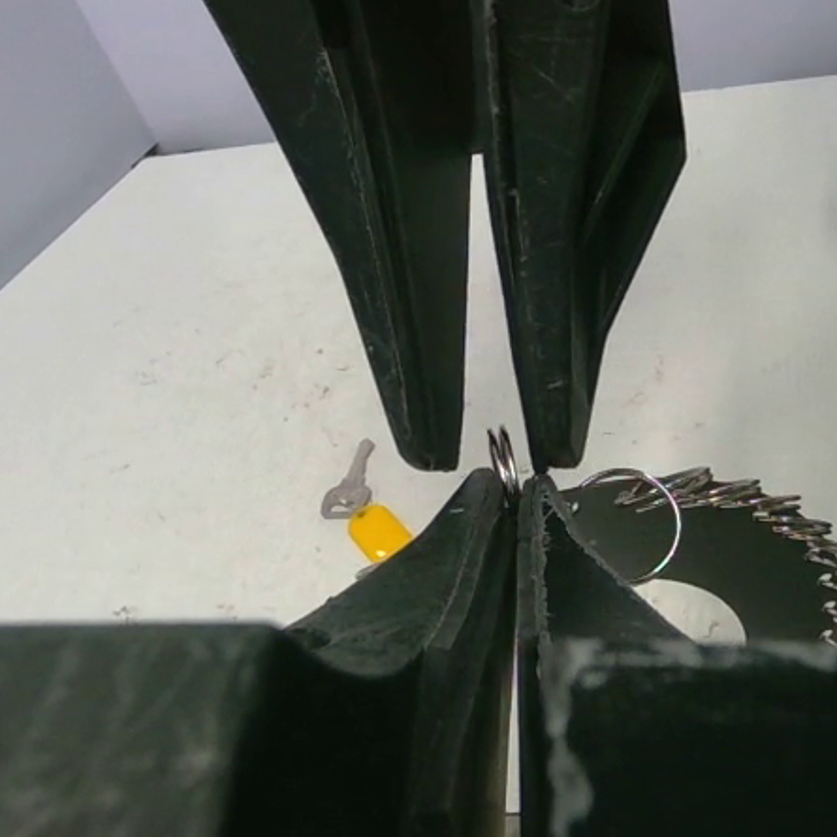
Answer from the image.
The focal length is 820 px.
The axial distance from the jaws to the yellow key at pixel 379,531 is 11.6 centimetres.
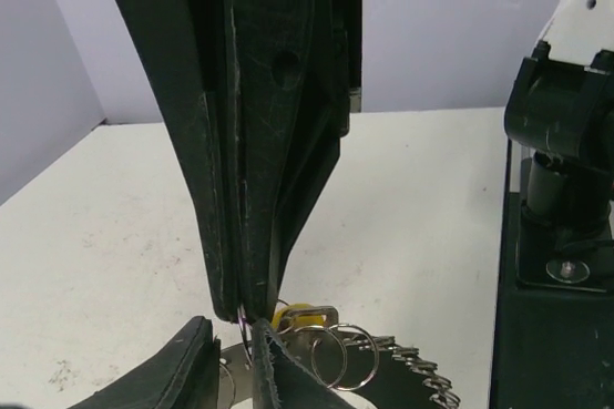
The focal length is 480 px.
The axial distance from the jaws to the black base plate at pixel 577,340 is 10.0 centimetres.
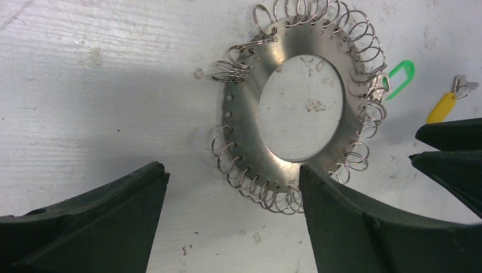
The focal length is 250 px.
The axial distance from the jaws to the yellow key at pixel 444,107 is 12.6 centimetres.
